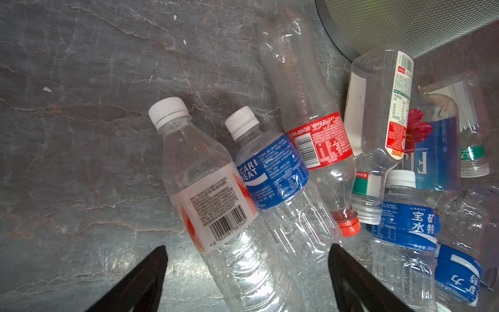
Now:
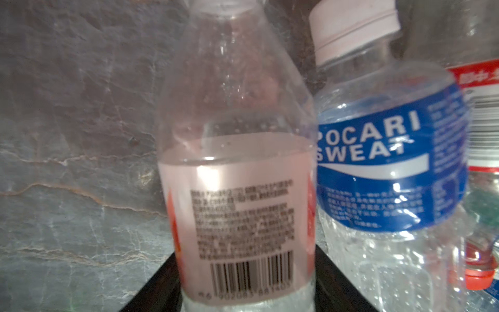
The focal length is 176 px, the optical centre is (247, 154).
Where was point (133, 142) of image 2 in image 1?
[156, 186]
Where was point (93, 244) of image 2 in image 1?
[127, 262]
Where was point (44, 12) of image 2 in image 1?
[112, 128]
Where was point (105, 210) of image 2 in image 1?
[137, 233]
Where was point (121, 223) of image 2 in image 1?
[147, 242]
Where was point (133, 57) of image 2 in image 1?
[156, 141]
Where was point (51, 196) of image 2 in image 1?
[102, 230]
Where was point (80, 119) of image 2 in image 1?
[125, 178]
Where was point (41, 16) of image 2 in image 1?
[110, 129]
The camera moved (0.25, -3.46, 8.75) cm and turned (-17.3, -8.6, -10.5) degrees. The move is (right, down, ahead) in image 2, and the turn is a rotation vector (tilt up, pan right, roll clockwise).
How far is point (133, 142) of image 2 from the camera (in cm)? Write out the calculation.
In image 1: (156, 186)
Lens distortion: small
Without the rotation = (156, 186) rotated by (17.3, 8.6, 10.5) degrees = (188, 118)
Parallax in x = 188 − 133 = 55 px
Pixels from centre = 188 − 247 = -59 px
Depth = (focal length × move right − pixels from centre × move ahead) ÷ parallax = (176 × 0.25 − (-59) × 8.75) ÷ 55 = (44 − (-516.25)) ÷ 55 = 560.25 ÷ 55 = 10.2 cm
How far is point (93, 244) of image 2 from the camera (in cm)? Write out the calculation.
In image 1: (127, 262)
Lens distortion: small, but non-square pixels can throw off triangulation
Depth by eye ≈ 11.3 cm
